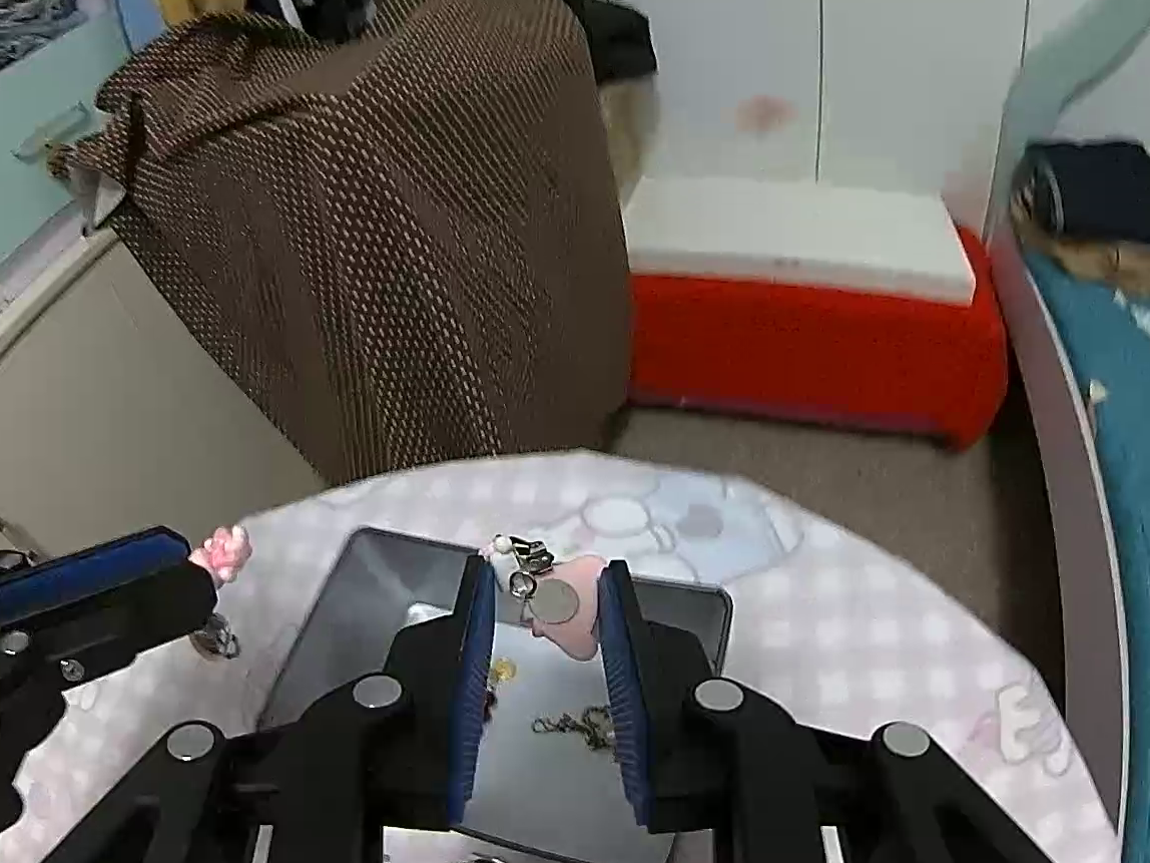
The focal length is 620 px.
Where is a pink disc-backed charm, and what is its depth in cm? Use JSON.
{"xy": [574, 631], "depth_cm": 12.9}
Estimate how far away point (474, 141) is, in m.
0.603
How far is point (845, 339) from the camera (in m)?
0.932
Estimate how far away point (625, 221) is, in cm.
108.0
